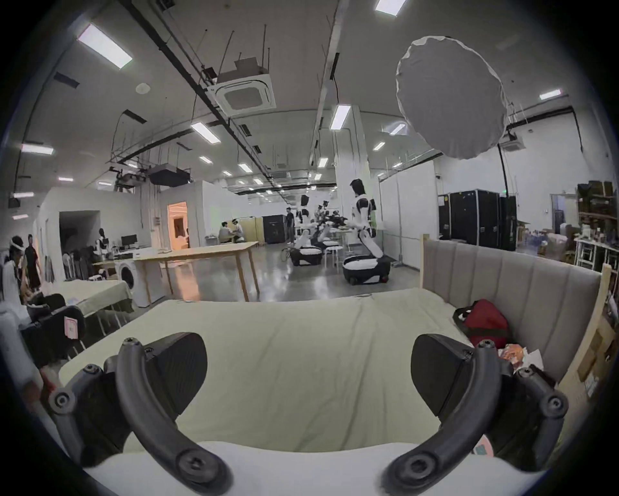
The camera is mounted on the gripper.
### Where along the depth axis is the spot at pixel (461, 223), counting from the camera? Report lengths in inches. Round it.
124 in

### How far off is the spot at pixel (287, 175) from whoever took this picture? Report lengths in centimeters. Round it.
826 cm

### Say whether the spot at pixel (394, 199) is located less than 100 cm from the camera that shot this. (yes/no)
no

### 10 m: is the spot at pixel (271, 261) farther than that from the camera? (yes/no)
no

